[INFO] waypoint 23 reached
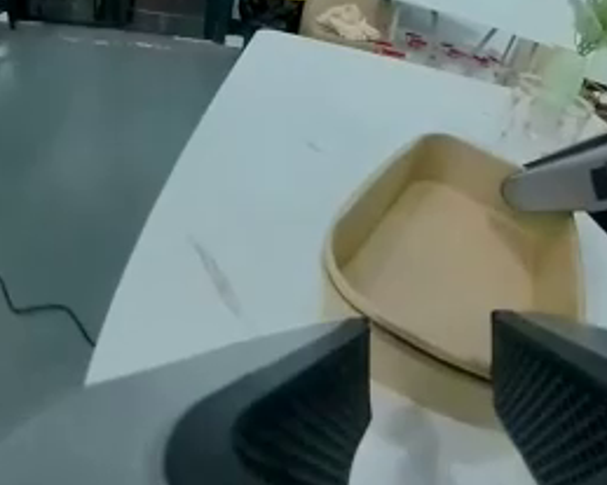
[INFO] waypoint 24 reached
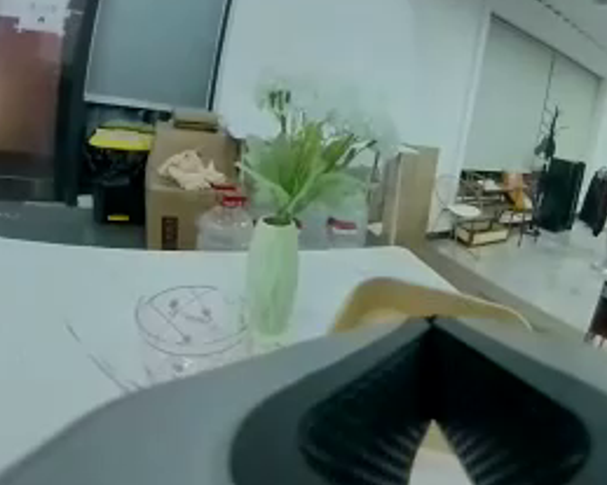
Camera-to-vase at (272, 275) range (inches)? Roughly 14.8 in.
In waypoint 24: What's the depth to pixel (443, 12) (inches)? Roughly 101.4 in.
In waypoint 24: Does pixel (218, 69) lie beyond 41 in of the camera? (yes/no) Yes.
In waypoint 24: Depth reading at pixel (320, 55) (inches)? Roughly 95.7 in.
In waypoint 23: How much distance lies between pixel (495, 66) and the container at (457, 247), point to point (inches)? Roughly 95.1 in.
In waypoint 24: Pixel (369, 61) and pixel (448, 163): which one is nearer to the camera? Pixel (369, 61).
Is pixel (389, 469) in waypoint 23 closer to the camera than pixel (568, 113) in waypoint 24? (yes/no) Yes.
